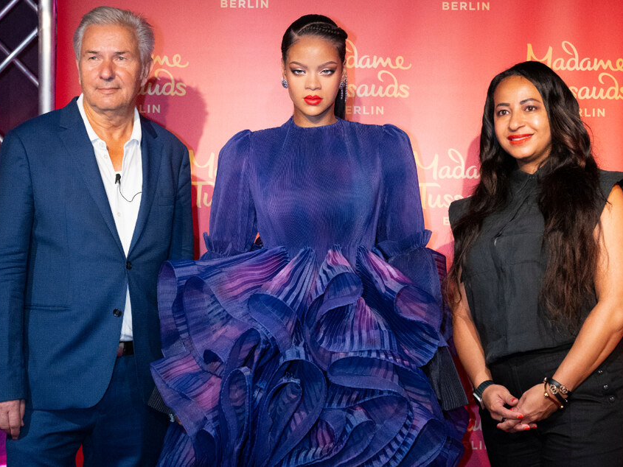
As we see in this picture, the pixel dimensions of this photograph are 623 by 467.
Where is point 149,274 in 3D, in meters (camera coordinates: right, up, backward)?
(-0.52, -0.13, -2.09)

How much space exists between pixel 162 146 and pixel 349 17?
45.1 inches

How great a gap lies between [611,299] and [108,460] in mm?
1595

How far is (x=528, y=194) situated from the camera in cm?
206

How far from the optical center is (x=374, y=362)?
174 centimetres

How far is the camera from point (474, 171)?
9.60ft

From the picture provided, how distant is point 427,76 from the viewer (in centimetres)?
292

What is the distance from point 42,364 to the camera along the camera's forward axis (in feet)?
6.48

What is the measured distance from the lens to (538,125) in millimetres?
2031

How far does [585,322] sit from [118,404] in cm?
142

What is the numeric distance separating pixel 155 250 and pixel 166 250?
0.22 feet

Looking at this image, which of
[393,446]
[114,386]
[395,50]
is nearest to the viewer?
[393,446]

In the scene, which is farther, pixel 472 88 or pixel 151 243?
pixel 472 88

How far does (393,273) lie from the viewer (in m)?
1.93

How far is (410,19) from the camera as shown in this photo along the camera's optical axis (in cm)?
290

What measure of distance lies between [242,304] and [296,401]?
317 millimetres

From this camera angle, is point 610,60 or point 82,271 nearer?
point 82,271

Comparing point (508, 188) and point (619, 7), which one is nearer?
point (508, 188)

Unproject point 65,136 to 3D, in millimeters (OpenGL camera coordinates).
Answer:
(-778, 306, -2061)

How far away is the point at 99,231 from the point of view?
201cm

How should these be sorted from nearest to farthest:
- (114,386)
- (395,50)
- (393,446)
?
(393,446)
(114,386)
(395,50)

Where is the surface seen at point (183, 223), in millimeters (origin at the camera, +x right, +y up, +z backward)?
(-450, 35, -2289)

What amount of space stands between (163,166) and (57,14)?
112 centimetres
